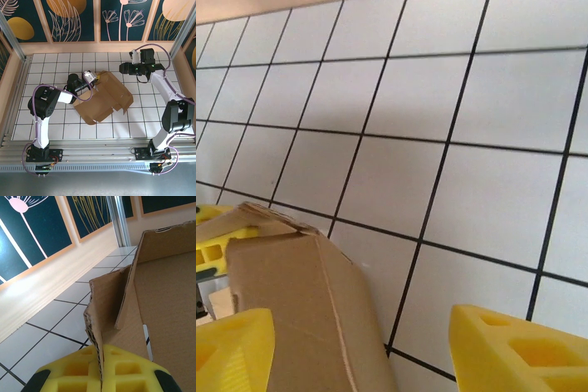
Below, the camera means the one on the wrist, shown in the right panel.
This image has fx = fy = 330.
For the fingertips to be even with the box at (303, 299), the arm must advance 5.5 centimetres.
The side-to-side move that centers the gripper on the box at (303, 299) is 2.6 centimetres left.
